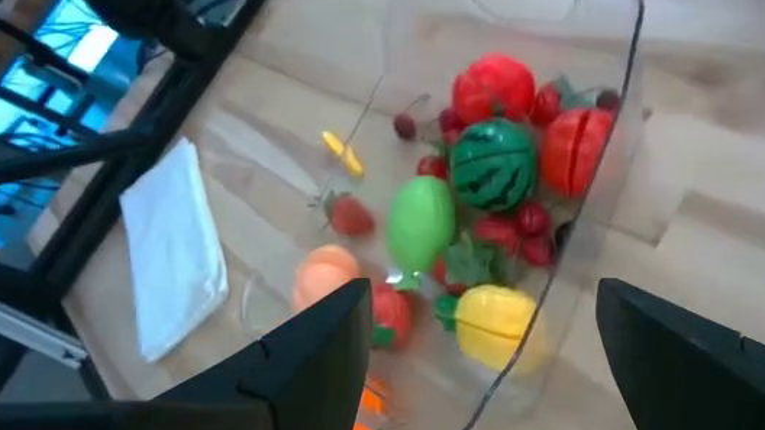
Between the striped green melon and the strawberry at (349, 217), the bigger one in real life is the striped green melon.
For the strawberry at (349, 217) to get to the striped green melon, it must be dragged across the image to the right.
